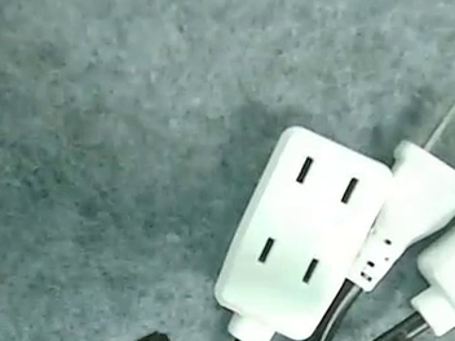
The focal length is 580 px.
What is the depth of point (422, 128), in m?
0.15
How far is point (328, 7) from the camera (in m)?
0.15
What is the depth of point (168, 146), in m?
0.16
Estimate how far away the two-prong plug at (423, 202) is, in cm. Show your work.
Physical span ≈ 2.0 cm
Opposite edges: (393, 166), (443, 226)
Apparent span = √((443 − 393)² + (226 − 166)²) = 78 px
Distance = focal length × physical span ÷ apparent span = 580 × 2.0 ÷ 78 = 14.9 cm
